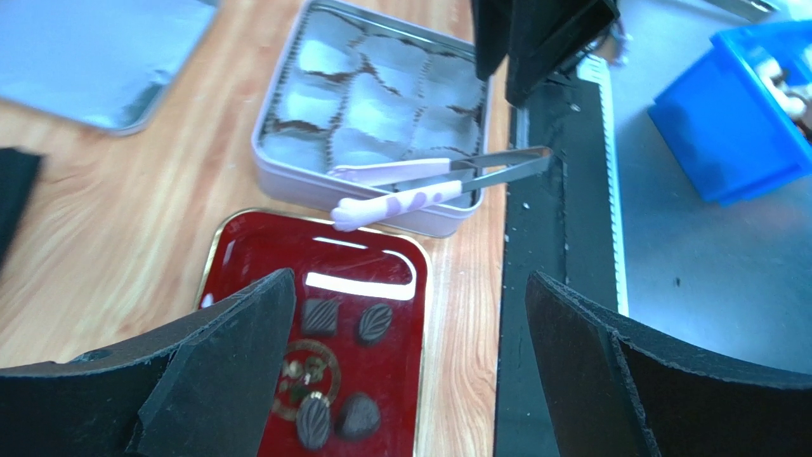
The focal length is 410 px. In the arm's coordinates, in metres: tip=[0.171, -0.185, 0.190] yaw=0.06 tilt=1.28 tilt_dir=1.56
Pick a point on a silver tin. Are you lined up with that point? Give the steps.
Silver tin: at (315, 186)
Going straight down, the gripper lands at: (356, 348)
Error right in the image: about -0.042 m
Error up in the image: about 0.113 m
Image right, in the arm's axes = (cos(yaw), sin(yaw)) = (cos(0.06), sin(0.06)) = (0.998, 0.060)
Image up, in the arm's axes = (-sin(yaw), cos(yaw)) = (-0.060, 0.998)
Move = error right * image right + error up * image up = -0.042 * (0.998, 0.060) + 0.113 * (-0.060, 0.998) = (-0.049, 0.110) m
New position = tip + move = (0.171, -0.185) + (-0.049, 0.110) = (0.122, -0.075) m
Length of the move = sqrt((-0.049)^2 + 0.110^2) = 0.120 m
Lined up (within 0.02 m)? 0.120 >= 0.02, so no
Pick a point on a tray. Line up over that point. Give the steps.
Tray: at (267, 258)
Going straight down, the gripper lands at: (356, 348)
Error right in the image: about -0.074 m
Error up in the image: about 0.067 m
Image right, in the arm's axes = (cos(yaw), sin(yaw)) = (cos(0.06), sin(0.06)) = (0.998, 0.060)
Image up, in the arm's axes = (-sin(yaw), cos(yaw)) = (-0.060, 0.998)
Move = error right * image right + error up * image up = -0.074 * (0.998, 0.060) + 0.067 * (-0.060, 0.998) = (-0.078, 0.062) m
New position = tip + move = (0.171, -0.185) + (-0.078, 0.062) = (0.093, -0.123) m
Length of the move = sqrt((-0.078)^2 + 0.062^2) = 0.100 m
Lined up before moving (within 0.02 m)? 0.100 >= 0.02, so no
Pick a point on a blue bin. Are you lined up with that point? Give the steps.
Blue bin: at (734, 124)
Going straight down, the gripper lands at: (356, 348)
Error right in the image: about 0.360 m
Error up in the image: about 0.223 m
Image right, in the arm's axes = (cos(yaw), sin(yaw)) = (cos(0.06), sin(0.06)) = (0.998, 0.060)
Image up, in the arm's axes = (-sin(yaw), cos(yaw)) = (-0.060, 0.998)
Move = error right * image right + error up * image up = 0.360 * (0.998, 0.060) + 0.223 * (-0.060, 0.998) = (0.346, 0.244) m
New position = tip + move = (0.171, -0.185) + (0.346, 0.244) = (0.517, 0.059) m
Length of the move = sqrt(0.346^2 + 0.244^2) = 0.423 m
Lined up (within 0.02 m)? 0.423 >= 0.02, so no
